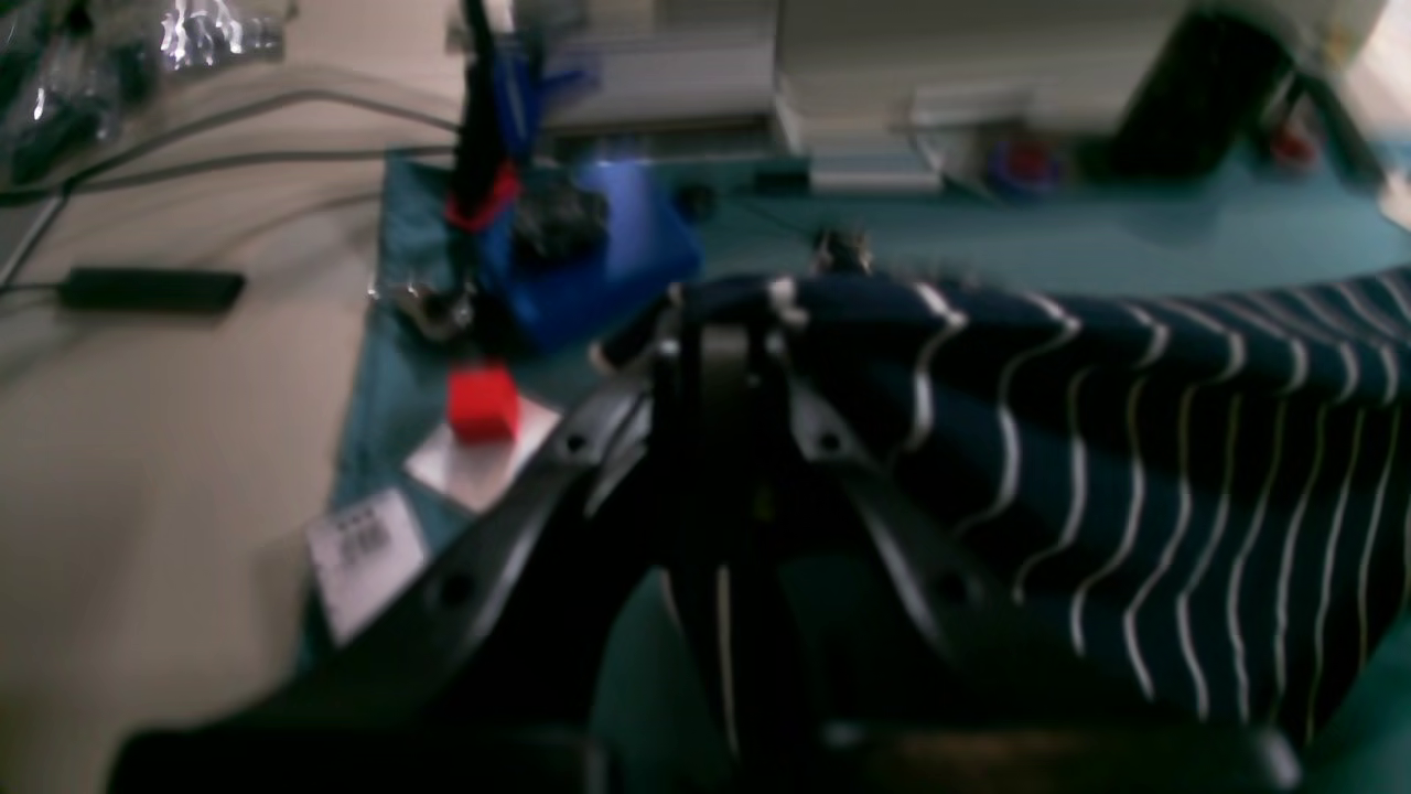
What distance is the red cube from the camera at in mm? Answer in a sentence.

It's roughly 335 mm from the lens.

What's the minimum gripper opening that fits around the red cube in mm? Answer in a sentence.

It's about 37 mm across.

